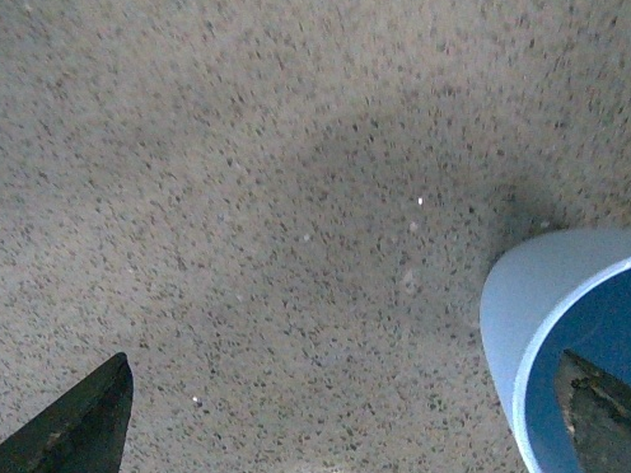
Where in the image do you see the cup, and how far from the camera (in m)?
[531,333], 0.121 m

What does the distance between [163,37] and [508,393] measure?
0.683 ft

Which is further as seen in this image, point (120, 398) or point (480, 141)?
point (480, 141)

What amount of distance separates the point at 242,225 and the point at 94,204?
0.246 ft

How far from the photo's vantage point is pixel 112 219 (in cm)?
24.3

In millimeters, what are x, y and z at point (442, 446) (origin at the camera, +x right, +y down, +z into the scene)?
(59, 99, 235)

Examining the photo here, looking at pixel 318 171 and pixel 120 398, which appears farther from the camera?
pixel 318 171

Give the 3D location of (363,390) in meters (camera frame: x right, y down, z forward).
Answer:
(0.022, 0.073, 0.237)

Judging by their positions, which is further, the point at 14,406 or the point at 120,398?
the point at 14,406

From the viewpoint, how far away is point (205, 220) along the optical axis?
239 mm

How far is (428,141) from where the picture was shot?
0.745 ft

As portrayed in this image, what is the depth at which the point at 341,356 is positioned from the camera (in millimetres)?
236

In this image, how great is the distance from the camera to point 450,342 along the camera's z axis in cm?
23.1

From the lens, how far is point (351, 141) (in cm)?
23.0

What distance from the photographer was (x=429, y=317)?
23.1 cm

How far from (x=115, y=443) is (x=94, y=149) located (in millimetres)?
188

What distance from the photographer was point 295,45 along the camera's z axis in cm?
23.1

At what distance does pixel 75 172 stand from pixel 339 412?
0.173 meters
